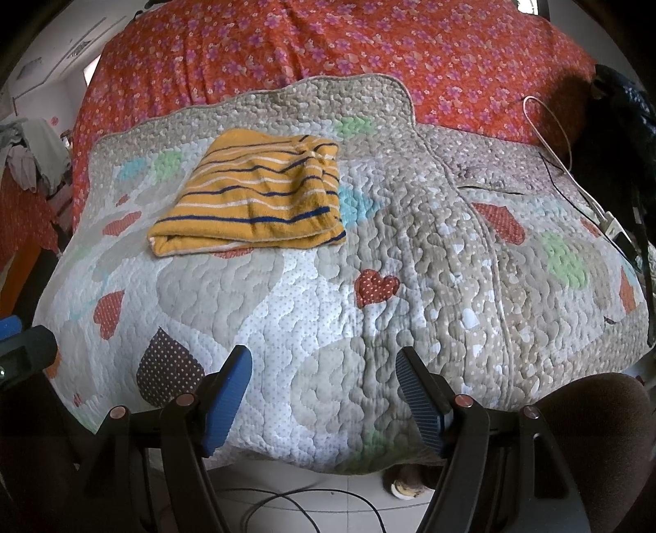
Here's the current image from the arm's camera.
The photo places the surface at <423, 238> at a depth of 240 mm.
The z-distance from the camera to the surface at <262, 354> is 195 mm.
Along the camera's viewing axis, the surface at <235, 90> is 404 mm out.
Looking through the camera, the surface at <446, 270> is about 212 mm away.
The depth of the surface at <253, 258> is 239 mm.
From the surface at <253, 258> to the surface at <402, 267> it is 145 mm.
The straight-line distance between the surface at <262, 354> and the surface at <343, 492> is 409 mm.
